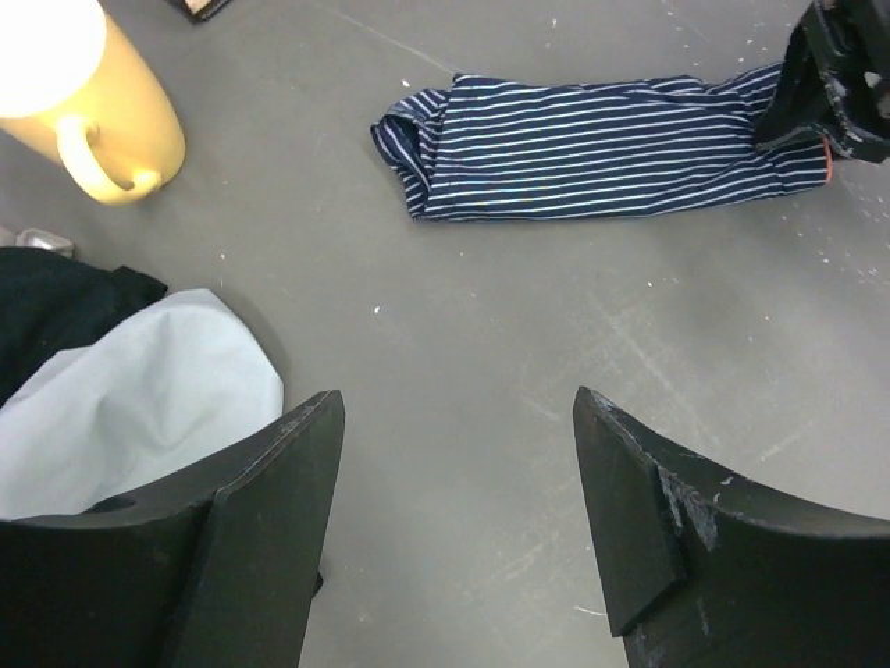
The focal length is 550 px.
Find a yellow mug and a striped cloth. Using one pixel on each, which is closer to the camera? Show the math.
Yellow mug: at (113, 131), depth ≈ 28.8 cm
Striped cloth: at (492, 149), depth ≈ 33.2 cm
Compare the depths: 28.8 < 33.2
Closer to the camera: yellow mug
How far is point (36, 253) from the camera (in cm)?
29.1
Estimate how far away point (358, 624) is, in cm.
29.8
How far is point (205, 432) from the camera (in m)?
0.305
